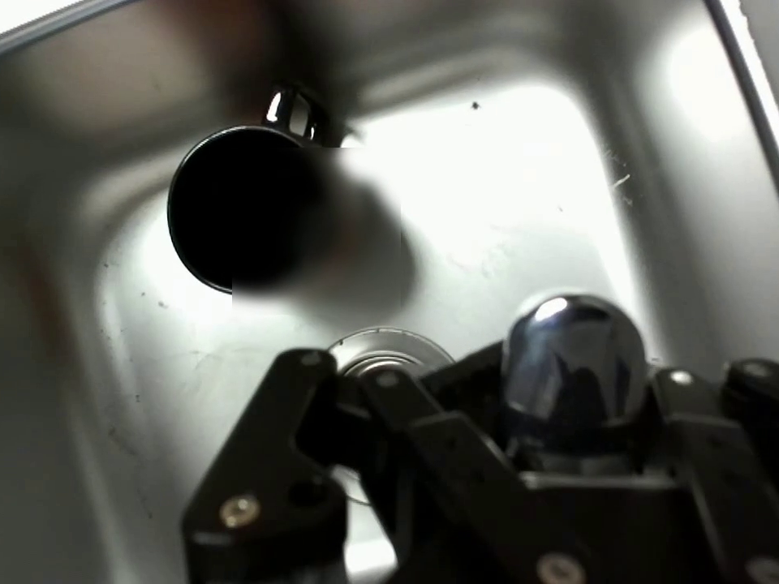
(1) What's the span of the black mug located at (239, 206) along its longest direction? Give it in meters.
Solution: 0.116
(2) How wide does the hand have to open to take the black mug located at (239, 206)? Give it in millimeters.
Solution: 70
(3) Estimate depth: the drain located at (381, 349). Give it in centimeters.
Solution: 40.2
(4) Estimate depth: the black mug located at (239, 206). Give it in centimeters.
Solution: 30.8
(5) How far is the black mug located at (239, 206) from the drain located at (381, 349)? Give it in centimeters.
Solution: 14.4
